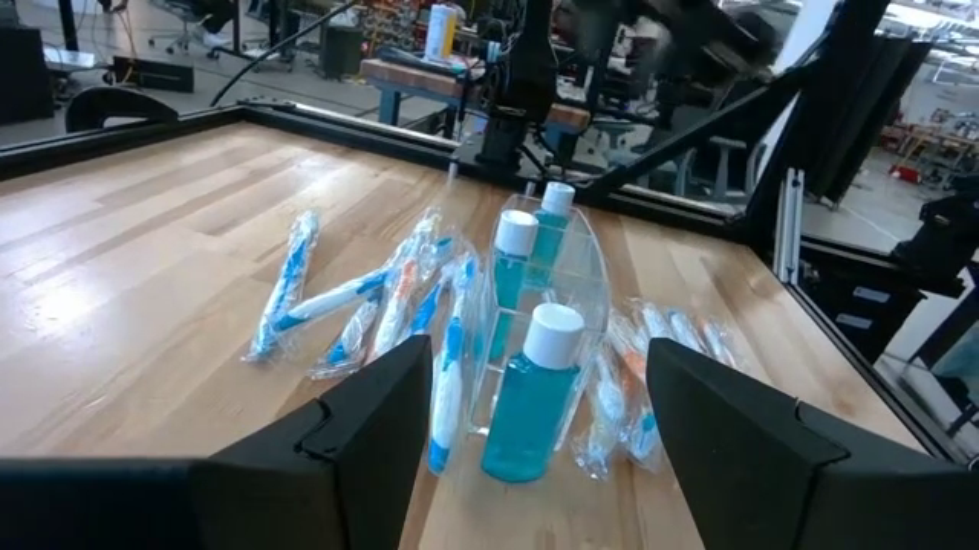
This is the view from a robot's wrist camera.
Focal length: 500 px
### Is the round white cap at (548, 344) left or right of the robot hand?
Right.

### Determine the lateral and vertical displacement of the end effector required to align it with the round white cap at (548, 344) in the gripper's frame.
Right by 1 cm and down by 5 cm.

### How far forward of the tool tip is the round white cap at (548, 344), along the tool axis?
10 cm.

